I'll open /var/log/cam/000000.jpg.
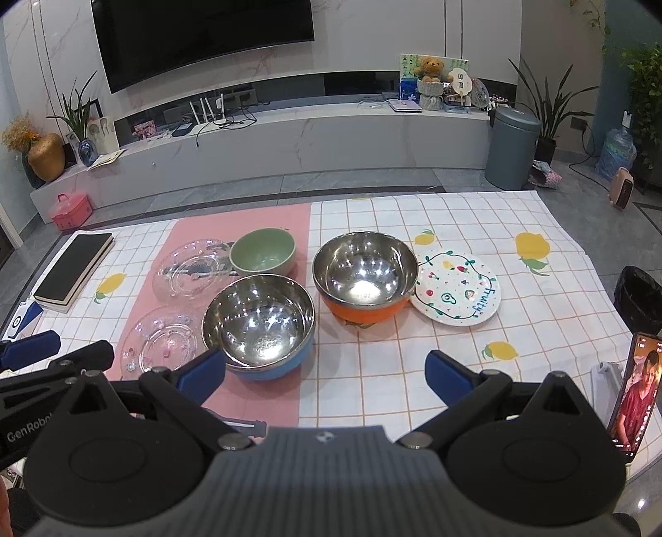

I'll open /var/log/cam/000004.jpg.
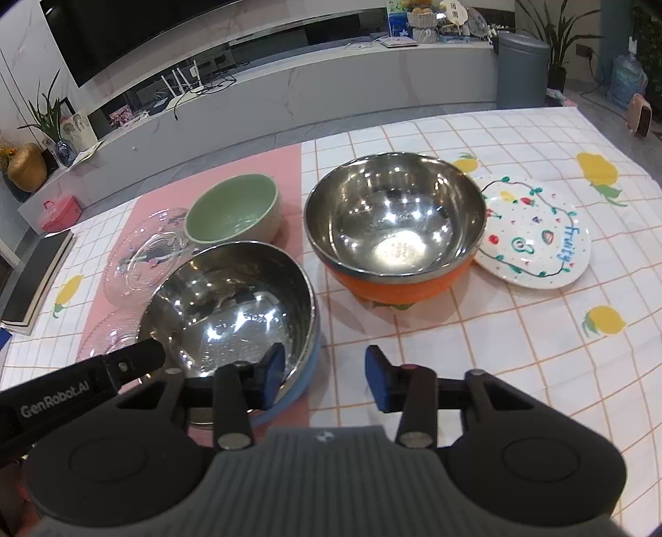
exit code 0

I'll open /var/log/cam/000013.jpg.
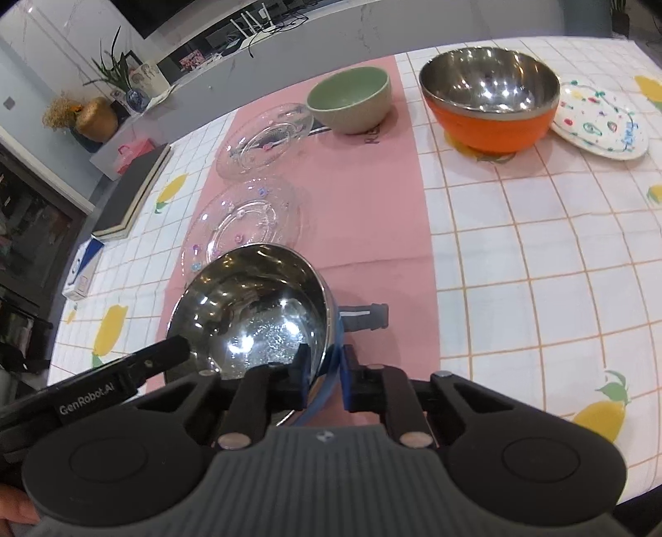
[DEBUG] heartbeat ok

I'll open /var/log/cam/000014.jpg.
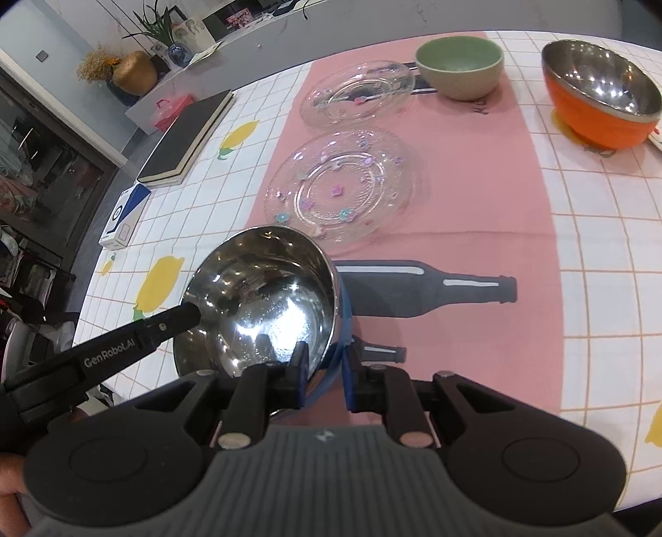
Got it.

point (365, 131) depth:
31 centimeters
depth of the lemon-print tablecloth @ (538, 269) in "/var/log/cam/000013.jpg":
19 centimeters
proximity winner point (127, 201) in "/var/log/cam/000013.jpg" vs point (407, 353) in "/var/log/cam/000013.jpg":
point (407, 353) in "/var/log/cam/000013.jpg"
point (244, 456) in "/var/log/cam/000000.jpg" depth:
5 centimeters
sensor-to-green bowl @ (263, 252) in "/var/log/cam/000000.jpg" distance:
48 centimeters
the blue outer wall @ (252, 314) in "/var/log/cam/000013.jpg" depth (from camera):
20 centimeters
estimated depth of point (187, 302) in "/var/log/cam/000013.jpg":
19 centimeters
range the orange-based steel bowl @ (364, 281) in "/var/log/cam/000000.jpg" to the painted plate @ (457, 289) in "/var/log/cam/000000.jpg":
14 centimeters
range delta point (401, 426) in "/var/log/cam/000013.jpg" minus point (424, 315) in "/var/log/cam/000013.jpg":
-15 centimeters
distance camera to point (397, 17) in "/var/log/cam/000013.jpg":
99 centimeters
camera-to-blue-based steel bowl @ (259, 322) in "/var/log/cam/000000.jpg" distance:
37 centimeters
